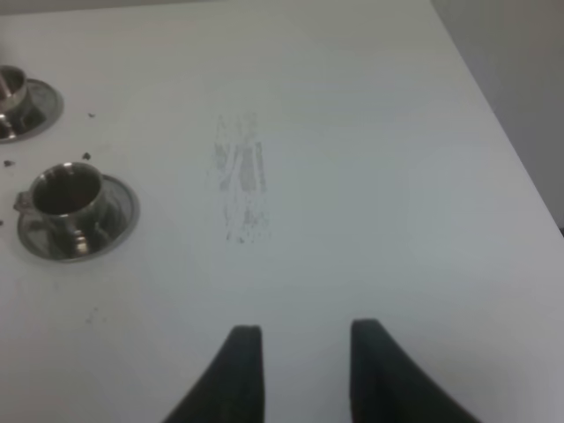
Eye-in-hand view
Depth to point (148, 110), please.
559 mm
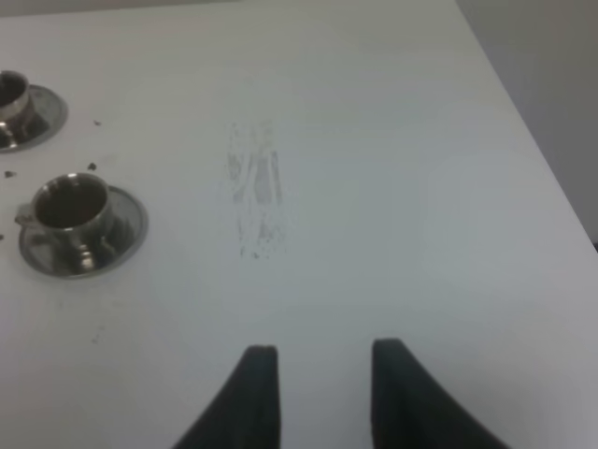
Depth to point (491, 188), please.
505 mm
